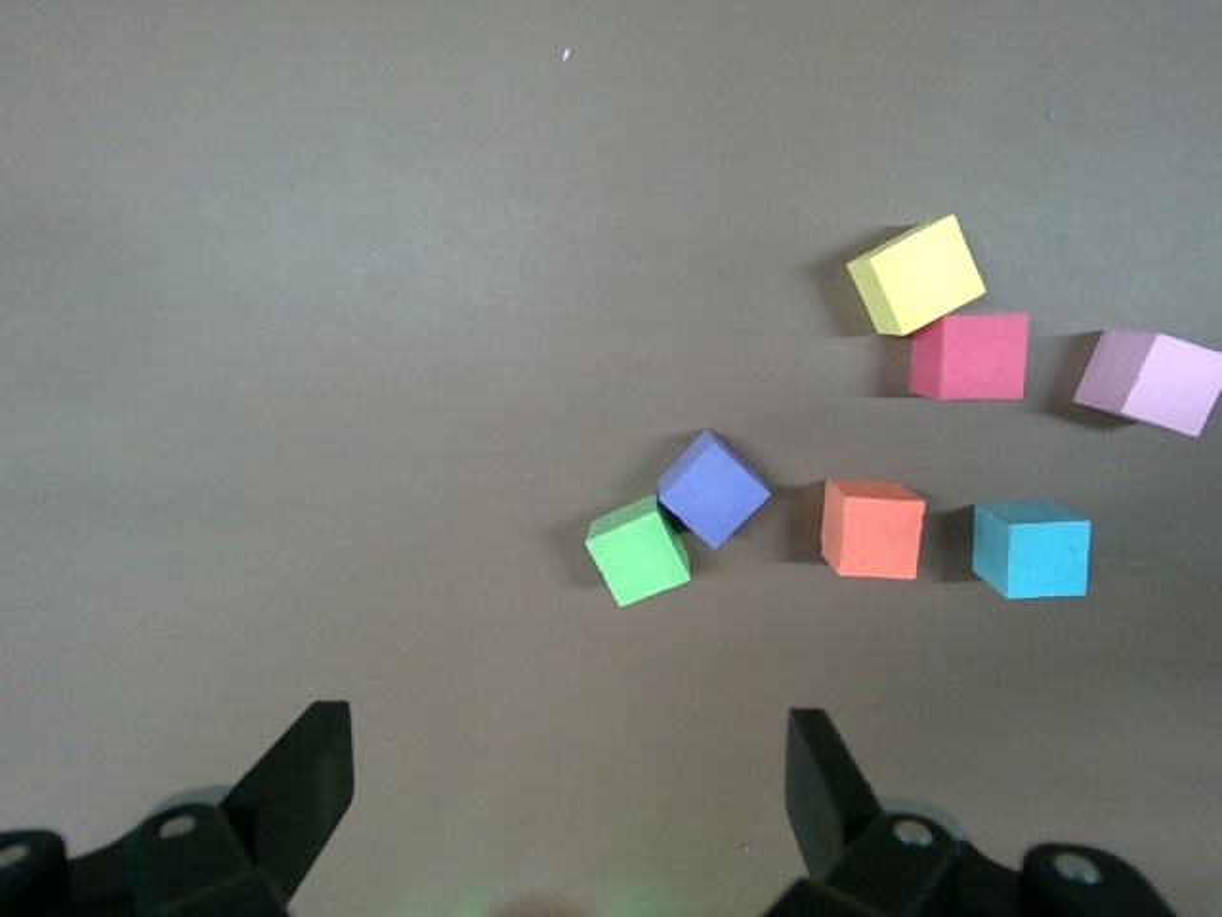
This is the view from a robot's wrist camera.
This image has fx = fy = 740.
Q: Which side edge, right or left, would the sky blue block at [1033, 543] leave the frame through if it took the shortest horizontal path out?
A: right
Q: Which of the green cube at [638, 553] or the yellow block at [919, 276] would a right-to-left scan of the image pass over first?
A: the yellow block
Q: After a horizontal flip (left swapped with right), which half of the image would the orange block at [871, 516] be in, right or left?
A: left
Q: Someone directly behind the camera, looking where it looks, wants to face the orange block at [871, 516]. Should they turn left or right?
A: right
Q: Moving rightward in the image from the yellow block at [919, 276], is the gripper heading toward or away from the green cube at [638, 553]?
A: away from
